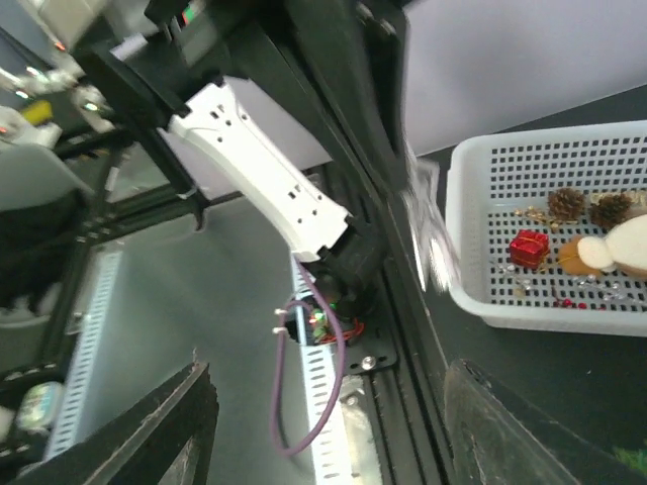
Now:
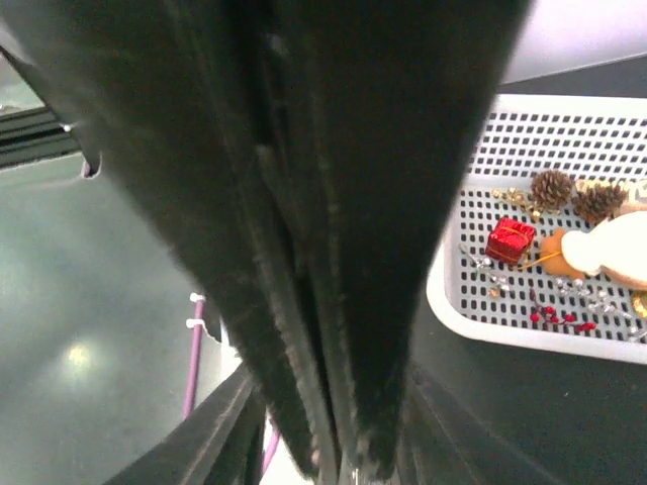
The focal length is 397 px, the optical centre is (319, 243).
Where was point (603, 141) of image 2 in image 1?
[604, 159]
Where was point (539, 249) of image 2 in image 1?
[558, 253]
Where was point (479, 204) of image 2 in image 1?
[505, 223]
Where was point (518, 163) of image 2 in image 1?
[534, 185]
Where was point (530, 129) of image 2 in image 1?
[538, 157]
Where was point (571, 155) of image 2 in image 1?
[580, 173]
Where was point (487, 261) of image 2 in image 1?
[512, 267]
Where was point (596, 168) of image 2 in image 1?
[606, 182]
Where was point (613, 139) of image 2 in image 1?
[613, 157]
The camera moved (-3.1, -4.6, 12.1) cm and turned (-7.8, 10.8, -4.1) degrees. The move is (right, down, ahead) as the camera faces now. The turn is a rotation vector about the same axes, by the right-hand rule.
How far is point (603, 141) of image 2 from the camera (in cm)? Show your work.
Match in image 1: (604, 159)
Lens distortion: small
Without the rotation = (604, 159) rotated by (7.8, -10.8, 4.1) degrees = (517, 130)
Shift in x = 517 - 603 = -86 px
Pixels from centre = 517 - 319 = 198 px
Depth = (focal length × move right - pixels from centre × move ahead) / shift = (397 × (-3.1) - 198 × 12.1) / (-86) = (-1230.7 - 2395.8) / (-86) = -3626.5 / (-86) = 42.2 cm
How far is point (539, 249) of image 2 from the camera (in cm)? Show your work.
Match in image 1: (558, 253)
Lens distortion: small
Without the rotation = (558, 253) rotated by (7.8, -10.8, 4.1) degrees = (467, 213)
Shift in x = 467 - 539 = -72 px
Pixels from centre = 467 - 319 = 148 px
Depth = (focal length × move right - pixels from centre × move ahead) / shift = (397 × (-3.1) - 148 × 12.1) / (-72) = (-1230.7 - 1790.8) / (-72) = -3021.5 / (-72) = 42.0 cm
